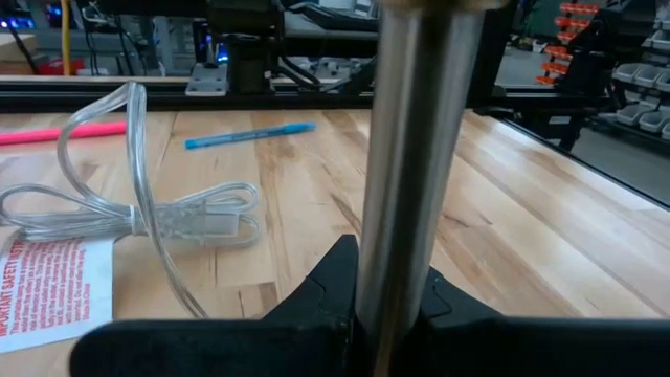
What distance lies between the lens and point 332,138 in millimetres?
374

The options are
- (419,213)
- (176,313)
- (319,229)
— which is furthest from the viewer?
(319,229)

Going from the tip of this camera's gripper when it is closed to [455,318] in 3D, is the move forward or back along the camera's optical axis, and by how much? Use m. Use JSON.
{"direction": "back", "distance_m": 0.052}

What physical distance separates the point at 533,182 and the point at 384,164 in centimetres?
34.2

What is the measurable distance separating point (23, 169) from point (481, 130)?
47.9cm

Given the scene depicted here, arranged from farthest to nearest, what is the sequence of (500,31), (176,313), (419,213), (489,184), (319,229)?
1. (500,31)
2. (489,184)
3. (319,229)
4. (176,313)
5. (419,213)

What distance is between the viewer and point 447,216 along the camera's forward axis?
27.1cm

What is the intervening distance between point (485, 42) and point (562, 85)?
0.718 ft

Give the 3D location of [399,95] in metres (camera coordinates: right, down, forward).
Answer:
(0.008, -0.013, 0.045)

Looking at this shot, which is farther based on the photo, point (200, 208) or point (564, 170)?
point (564, 170)

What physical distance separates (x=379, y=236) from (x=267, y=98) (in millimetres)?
401

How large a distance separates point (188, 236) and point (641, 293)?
0.295 meters

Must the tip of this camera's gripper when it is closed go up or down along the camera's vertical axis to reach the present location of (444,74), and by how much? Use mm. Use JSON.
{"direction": "up", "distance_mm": 34}

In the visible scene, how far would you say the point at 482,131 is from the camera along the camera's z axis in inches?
17.44

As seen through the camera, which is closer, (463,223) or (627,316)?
(627,316)

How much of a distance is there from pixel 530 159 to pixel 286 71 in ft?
1.057

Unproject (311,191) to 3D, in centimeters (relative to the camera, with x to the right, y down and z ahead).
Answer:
(-2.2, 0.0, 28.1)

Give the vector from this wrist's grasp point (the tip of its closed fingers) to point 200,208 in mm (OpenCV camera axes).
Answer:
(-98, -8, 107)

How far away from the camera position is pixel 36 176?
0.852ft

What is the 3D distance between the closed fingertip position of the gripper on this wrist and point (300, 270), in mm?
106

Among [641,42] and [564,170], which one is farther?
[641,42]

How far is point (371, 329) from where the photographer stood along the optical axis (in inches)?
2.48

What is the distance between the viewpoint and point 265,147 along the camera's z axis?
0.342m

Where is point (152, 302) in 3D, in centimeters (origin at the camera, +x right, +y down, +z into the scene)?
(-9.7, 5.8, 17.6)

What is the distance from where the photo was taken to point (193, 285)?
0.188 metres

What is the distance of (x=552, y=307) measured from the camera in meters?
0.201

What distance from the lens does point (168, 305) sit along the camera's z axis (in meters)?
0.176
